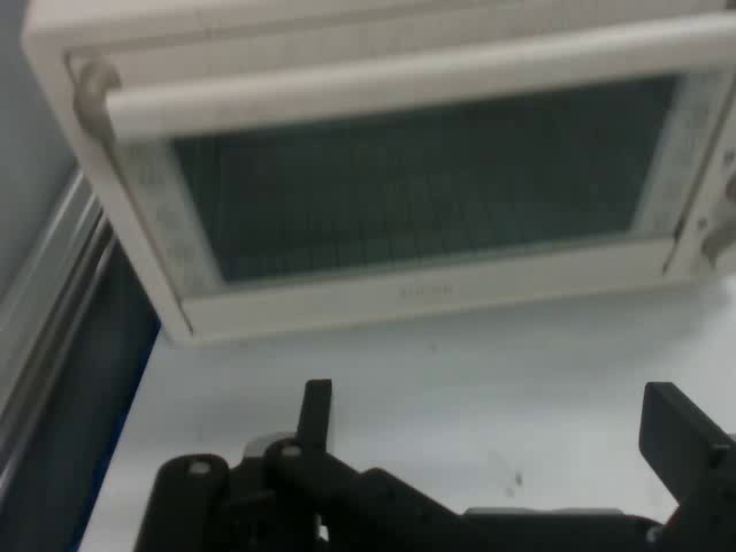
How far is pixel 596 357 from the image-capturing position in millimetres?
551

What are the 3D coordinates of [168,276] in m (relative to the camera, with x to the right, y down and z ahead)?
(-0.134, 0.001, 0.467)

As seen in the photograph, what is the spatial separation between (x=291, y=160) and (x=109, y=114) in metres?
0.121

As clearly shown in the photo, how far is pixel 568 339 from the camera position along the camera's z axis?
0.563 meters

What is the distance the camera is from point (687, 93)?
0.424 meters

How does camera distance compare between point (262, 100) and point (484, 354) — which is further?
point (484, 354)

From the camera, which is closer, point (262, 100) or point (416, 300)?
point (262, 100)

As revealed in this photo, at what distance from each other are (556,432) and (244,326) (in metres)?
0.244

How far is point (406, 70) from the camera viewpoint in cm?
33.9

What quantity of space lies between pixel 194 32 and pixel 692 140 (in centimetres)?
31.4

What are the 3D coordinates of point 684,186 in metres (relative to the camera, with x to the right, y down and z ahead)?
(0.217, -0.061, 0.481)

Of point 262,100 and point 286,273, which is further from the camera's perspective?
point 286,273

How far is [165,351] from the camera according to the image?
1.950 ft

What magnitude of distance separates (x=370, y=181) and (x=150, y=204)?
5.46 inches

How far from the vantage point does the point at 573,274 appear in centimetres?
53.1

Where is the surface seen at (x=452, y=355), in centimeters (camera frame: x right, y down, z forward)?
(6.8, 6.5, 56.1)

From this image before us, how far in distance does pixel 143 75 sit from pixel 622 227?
0.343 meters

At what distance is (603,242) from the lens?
0.515 metres

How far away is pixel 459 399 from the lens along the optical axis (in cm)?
53.5

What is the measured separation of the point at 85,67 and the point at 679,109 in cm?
34.2

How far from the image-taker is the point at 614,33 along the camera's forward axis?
339 mm
